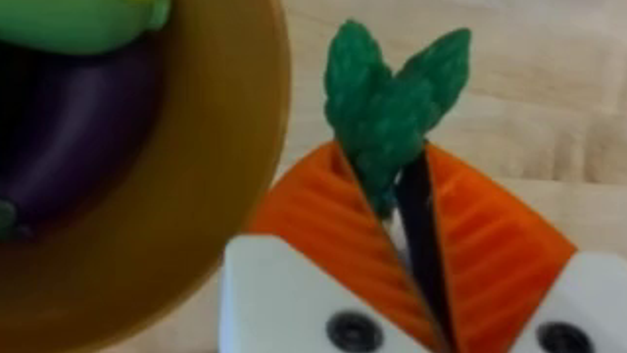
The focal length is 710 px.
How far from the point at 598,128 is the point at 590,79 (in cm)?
3.5

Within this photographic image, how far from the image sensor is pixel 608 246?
549 millimetres

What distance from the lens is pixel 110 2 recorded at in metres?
0.213

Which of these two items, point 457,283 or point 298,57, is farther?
point 298,57

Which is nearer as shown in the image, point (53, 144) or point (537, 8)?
point (53, 144)

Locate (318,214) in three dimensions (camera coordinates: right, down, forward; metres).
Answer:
(0.001, 0.008, 0.145)

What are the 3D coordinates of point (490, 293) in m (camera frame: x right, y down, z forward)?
(0.030, 0.020, 0.130)

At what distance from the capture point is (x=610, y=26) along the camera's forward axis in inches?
20.77

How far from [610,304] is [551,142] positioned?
1.260 feet

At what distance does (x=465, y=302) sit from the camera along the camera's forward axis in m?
0.128

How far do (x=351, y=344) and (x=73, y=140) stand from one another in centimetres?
15.9

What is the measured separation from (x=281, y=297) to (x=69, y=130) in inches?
5.79

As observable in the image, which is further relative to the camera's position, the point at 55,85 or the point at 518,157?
the point at 518,157

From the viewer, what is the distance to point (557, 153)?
49.9 centimetres

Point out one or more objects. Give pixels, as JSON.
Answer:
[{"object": "vegetable", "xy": [386, 99]}]

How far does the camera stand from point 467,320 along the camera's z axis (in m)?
0.124

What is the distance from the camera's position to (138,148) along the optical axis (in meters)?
0.259

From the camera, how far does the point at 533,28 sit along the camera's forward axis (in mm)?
473
